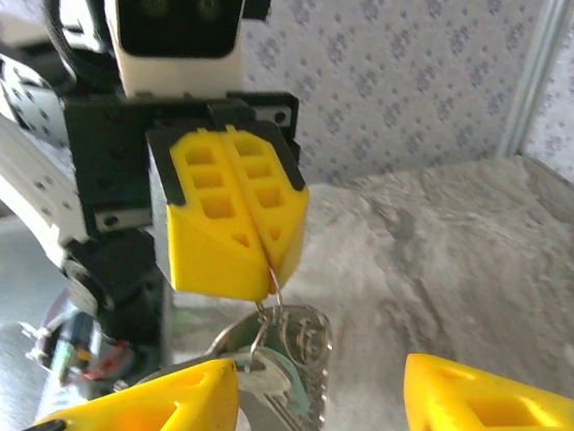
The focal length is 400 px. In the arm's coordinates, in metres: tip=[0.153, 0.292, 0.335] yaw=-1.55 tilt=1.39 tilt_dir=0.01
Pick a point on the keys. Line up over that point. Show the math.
Keys: at (268, 376)
Where the gripper would land: below the picture
Gap right in the picture ≈ -0.016 m
Gap up in the picture ≈ 0.023 m
Picture right, in the arm's axes = (cos(yaw), sin(yaw)) = (cos(-1.55), sin(-1.55)) = (0.021, -1.000)
Picture up, in the arm's axes = (-sin(yaw), cos(yaw)) = (1.000, 0.021)
Move = gap right × picture right + gap up × picture up = -0.016 × (0.021, -1.000) + 0.023 × (1.000, 0.021) = (0.023, 0.016) m
New position = tip + move = (0.153, 0.292) + (0.023, 0.016) = (0.176, 0.308) m
Length of the move = √(0.023² + 0.016²) = 0.028 m
Lined up to begin with (within 0.02 m)? 0.028 ≥ 0.02, so no
